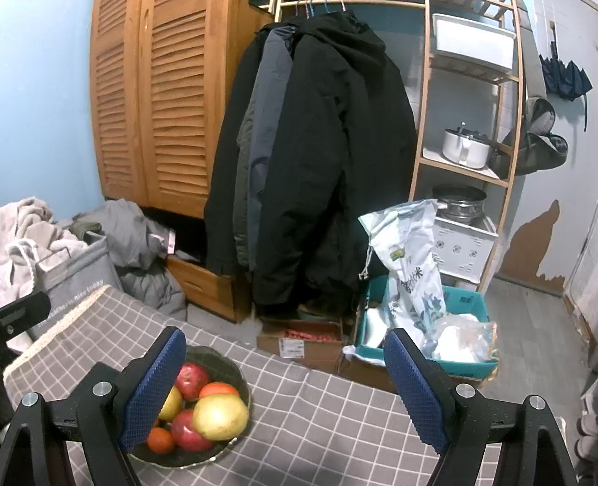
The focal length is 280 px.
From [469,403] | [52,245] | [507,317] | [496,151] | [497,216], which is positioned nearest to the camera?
[469,403]

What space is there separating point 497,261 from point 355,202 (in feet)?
2.77

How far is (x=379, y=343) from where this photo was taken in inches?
24.15

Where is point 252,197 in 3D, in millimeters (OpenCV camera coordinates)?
(-111, -109, 666)

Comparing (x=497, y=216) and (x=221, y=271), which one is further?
(x=497, y=216)

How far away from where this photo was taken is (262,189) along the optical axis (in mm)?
653

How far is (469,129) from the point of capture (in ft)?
2.75

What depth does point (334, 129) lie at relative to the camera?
59.2 cm

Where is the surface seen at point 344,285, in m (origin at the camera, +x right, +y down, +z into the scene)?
(0.119, 0.112, 0.733)

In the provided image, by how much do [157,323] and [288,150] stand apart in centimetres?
47.4

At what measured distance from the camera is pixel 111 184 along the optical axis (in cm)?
103.6

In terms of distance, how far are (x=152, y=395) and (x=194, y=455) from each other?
1.297 ft

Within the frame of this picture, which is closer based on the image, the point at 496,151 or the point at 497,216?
the point at 496,151

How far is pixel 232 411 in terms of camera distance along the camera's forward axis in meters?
0.31

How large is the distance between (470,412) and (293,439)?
389 millimetres

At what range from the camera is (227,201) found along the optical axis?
714mm

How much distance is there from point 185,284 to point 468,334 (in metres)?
1.00

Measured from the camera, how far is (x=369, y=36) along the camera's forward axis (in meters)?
0.66

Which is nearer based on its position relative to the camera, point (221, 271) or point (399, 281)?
point (399, 281)

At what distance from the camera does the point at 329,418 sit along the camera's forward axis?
39.5cm

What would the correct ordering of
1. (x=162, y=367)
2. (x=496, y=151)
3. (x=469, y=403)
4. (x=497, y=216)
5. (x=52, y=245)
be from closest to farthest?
1. (x=469, y=403)
2. (x=162, y=367)
3. (x=52, y=245)
4. (x=496, y=151)
5. (x=497, y=216)

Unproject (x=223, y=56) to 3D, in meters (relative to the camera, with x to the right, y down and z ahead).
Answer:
(-0.193, -0.497, 0.612)

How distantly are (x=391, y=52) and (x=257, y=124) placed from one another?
66.3 centimetres
